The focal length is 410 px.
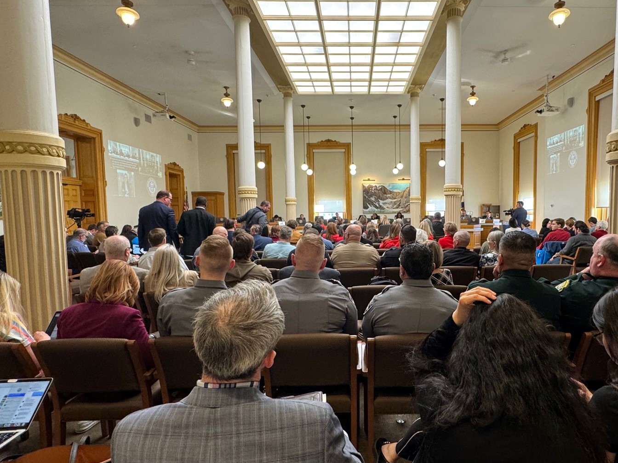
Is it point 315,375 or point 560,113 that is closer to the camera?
point 315,375

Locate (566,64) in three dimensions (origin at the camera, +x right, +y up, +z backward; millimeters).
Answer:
(6694, 4340, -9868)

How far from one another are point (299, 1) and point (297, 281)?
647 cm

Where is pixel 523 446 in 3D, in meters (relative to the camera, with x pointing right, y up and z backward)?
(0.47, -0.47, -0.82)

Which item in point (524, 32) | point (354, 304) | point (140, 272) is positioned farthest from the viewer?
point (524, 32)

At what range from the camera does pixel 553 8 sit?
6958 millimetres

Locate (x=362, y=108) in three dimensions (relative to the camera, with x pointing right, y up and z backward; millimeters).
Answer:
(1929, 4257, -14203)

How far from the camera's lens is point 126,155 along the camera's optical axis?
12287 mm

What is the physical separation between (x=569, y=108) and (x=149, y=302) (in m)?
11.8

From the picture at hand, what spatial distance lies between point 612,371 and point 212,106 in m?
14.6

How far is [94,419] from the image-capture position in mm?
2104

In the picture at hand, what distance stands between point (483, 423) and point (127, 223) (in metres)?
12.7

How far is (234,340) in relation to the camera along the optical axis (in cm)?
103

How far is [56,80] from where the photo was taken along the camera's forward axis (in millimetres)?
9963

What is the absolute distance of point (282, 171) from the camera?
55.8 ft

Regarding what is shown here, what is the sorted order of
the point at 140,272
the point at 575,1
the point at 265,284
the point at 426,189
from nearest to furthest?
the point at 265,284 → the point at 140,272 → the point at 575,1 → the point at 426,189

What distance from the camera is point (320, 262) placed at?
2.48 metres

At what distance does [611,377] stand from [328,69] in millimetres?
10584

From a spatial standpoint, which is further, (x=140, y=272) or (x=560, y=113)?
(x=560, y=113)

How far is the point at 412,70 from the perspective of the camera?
1041 centimetres

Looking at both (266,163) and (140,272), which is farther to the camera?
(266,163)

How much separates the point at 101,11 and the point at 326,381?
326 inches

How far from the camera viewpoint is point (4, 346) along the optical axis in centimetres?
196
